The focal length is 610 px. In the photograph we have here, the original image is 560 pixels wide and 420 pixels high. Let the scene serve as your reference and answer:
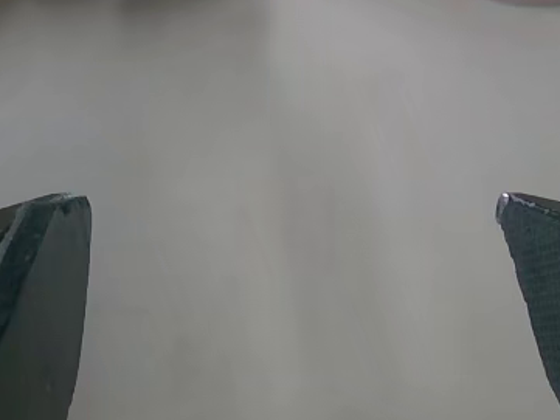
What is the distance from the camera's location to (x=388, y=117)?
212mm

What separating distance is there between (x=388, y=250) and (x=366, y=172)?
0.03m

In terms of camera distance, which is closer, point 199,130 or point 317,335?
point 317,335

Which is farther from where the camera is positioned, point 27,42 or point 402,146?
point 27,42

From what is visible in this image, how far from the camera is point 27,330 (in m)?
0.07

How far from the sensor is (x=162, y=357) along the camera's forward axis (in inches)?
6.18

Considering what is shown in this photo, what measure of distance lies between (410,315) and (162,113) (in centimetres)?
12.0

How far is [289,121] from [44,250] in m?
0.15

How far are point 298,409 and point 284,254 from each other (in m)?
0.04

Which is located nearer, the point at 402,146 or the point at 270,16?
the point at 402,146

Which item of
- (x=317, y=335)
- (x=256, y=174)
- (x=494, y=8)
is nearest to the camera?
(x=317, y=335)

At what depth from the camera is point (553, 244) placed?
8.9 cm

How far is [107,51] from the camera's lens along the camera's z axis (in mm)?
260

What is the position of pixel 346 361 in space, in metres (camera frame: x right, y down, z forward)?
(0.016, 0.037, 0.153)

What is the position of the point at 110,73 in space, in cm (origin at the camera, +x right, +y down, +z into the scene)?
(-7.1, -5.7, 24.8)

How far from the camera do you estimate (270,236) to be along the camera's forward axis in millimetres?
181

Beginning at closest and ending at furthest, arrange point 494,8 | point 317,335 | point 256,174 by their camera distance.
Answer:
point 317,335
point 256,174
point 494,8

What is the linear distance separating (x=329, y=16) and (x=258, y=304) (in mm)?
147

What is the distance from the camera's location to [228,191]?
195 mm

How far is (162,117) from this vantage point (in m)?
0.23

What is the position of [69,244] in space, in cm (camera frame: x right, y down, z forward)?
(-3.0, 0.5, 8.6)

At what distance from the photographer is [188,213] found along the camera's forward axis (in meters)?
0.19

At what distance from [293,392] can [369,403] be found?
0.02m
